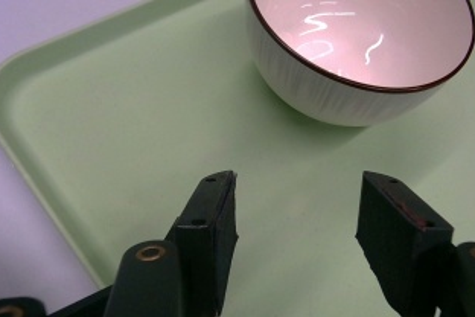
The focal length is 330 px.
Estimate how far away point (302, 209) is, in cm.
18.1
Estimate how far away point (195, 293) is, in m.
0.078
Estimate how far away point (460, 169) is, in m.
0.208
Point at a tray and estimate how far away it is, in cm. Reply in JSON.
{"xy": [133, 108], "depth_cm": 18.8}
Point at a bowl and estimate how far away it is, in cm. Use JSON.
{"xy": [355, 57], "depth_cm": 21.2}
